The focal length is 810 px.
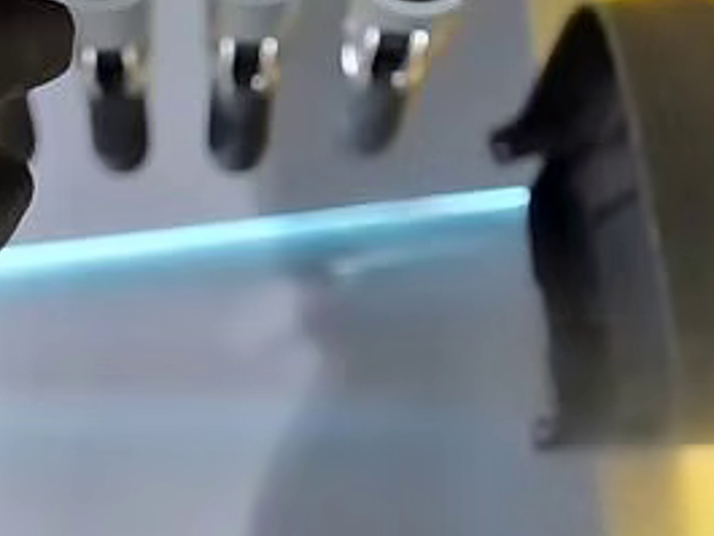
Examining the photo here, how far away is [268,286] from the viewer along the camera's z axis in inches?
35.42

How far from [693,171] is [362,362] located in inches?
23.97

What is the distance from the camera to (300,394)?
34.75 inches

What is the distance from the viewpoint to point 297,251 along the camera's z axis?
2.975ft

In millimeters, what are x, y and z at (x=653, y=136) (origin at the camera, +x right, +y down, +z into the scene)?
(95, -44, 305)

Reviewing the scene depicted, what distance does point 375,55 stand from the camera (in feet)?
0.53

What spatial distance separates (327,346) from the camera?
0.89 metres

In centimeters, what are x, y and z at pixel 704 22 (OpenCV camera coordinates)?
(11.8, -8.7, 32.7)

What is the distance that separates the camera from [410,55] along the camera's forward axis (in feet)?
0.53

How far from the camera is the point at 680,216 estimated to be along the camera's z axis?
301 mm

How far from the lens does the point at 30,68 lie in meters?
0.06

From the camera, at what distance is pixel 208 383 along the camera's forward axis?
0.88 m

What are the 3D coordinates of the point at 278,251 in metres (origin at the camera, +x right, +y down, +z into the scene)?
(-0.085, -0.017, 0.907)
